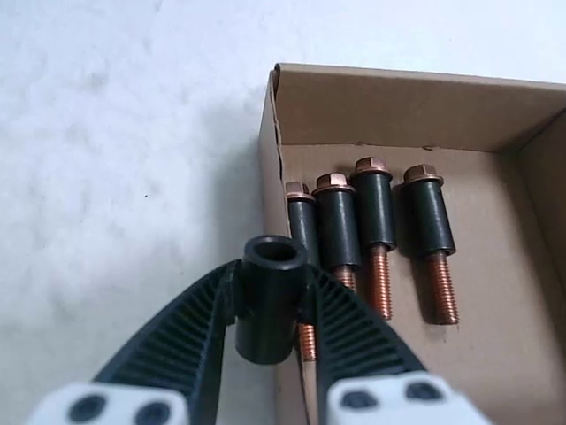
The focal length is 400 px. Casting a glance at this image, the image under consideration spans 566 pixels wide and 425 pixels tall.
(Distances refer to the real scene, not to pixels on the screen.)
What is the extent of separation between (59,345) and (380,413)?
0.448 feet

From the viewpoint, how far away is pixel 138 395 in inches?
2.83

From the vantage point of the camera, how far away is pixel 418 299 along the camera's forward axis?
0.626ft

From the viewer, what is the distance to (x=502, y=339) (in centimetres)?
19.1

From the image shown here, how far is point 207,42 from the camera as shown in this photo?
232 millimetres

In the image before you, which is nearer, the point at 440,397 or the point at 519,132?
the point at 440,397

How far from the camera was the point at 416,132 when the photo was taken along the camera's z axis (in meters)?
0.214

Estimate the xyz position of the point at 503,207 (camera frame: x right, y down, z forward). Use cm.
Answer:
(11.8, -0.3, 22.2)

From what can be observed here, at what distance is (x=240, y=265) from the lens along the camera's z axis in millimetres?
126

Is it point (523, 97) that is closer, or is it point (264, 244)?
point (264, 244)

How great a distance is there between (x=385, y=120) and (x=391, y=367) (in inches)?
5.69

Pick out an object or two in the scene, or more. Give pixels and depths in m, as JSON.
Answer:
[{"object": "black sleeve", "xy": [267, 302], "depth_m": 0.120}, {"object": "cardboard box", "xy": [398, 106], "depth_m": 0.192}]

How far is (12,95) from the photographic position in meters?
0.194

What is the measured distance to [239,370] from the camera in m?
0.163

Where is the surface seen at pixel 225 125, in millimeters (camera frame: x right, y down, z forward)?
(-34, -46, 210)

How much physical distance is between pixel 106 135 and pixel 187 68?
59mm

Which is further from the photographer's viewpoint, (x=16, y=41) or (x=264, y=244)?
(x=16, y=41)

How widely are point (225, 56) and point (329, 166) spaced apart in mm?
90
